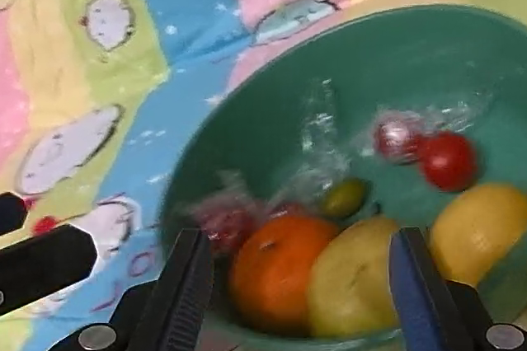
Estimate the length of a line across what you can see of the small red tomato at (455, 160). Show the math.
Physical size ≈ 3.1 cm
Endpoints: (420, 166), (476, 157)
Apparent size = √((476 − 420)² + (166 − 157)²) = 57 px
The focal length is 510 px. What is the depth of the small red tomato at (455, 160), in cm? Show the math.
Depth = focal length × physical size / apparent size = 510 × 3.1 / 57 = 27.7 cm
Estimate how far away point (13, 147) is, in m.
0.645
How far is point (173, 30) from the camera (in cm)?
60.4
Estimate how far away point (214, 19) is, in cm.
58.8
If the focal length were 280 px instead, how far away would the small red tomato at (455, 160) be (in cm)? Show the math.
Depth = focal length × physical size / apparent size = 280 × 3.1 / 57 = 15.2 cm
